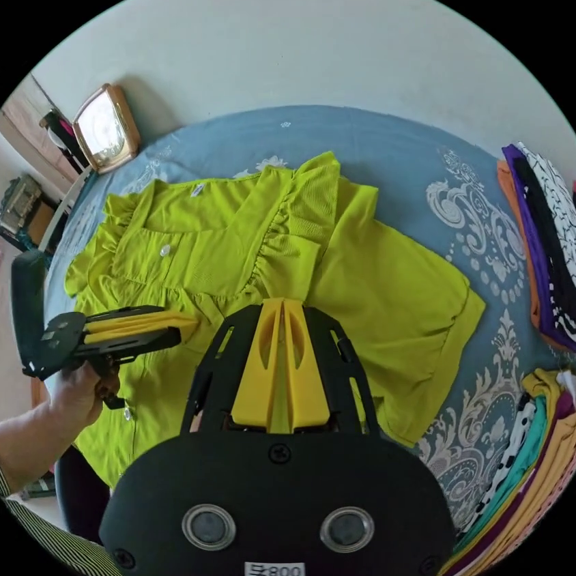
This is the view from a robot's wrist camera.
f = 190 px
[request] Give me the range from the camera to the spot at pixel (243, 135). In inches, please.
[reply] 14 in.
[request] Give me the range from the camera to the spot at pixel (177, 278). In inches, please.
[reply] 10 in.
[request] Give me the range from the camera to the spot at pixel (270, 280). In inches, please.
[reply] 9 in.
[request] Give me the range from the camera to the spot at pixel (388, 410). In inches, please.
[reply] 6 in.
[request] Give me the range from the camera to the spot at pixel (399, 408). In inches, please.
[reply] 6 in.
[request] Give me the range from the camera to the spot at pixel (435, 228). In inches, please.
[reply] 9 in.
